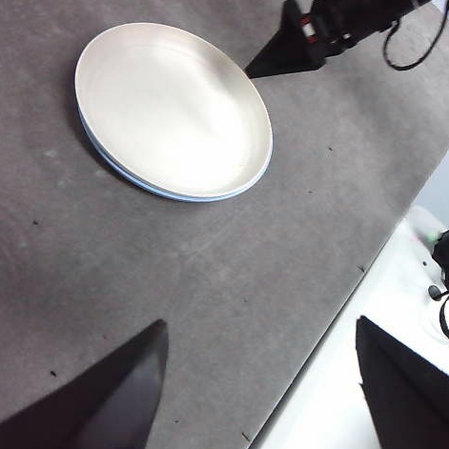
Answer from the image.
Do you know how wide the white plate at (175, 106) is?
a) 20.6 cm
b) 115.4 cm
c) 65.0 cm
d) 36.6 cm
a) 20.6 cm
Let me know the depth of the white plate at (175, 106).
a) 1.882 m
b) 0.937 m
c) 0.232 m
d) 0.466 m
d) 0.466 m
